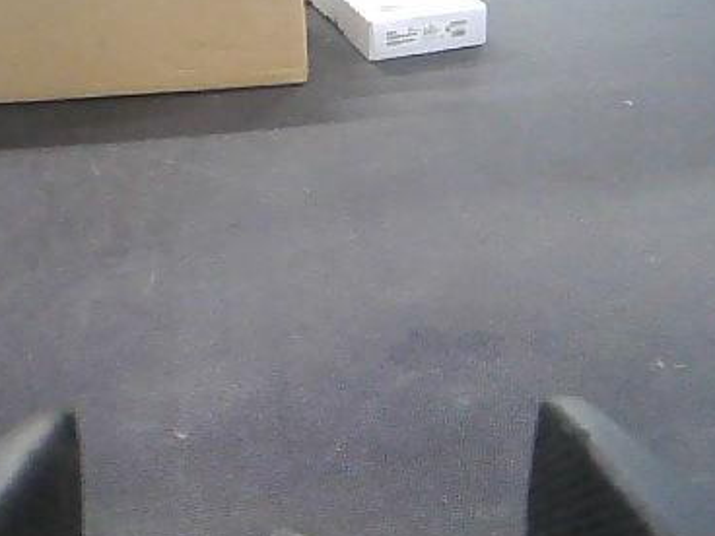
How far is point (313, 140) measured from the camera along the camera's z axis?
0.875 meters

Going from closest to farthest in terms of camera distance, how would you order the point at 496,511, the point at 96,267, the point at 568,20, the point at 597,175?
the point at 496,511 < the point at 96,267 < the point at 597,175 < the point at 568,20

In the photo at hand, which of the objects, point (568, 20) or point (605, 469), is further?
point (568, 20)

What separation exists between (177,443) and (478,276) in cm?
24.4

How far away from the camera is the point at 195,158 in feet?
2.789

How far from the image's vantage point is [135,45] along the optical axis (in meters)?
0.962

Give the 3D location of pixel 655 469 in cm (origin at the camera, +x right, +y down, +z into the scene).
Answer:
(3.0, 2.1, 10.2)

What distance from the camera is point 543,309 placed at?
623 mm

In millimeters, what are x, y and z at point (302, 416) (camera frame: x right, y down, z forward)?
(-31, 83, 538)

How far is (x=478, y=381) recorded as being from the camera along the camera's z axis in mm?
560

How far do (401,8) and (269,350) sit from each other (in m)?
0.603

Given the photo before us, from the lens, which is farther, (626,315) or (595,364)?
(626,315)

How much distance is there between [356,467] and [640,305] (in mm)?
232

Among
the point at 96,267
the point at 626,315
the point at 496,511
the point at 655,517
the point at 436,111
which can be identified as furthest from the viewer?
the point at 436,111

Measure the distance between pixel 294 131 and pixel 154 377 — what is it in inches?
15.06

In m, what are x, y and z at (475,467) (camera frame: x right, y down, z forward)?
(0.060, 0.102, 0.500)

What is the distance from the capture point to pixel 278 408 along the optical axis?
544 millimetres

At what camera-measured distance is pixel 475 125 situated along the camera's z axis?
2.932 feet

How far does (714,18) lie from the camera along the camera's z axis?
1.140 metres

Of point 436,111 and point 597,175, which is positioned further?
point 436,111

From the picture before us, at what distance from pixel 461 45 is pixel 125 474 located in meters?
0.721

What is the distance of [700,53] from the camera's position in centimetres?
103.9

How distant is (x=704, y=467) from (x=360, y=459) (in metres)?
0.172
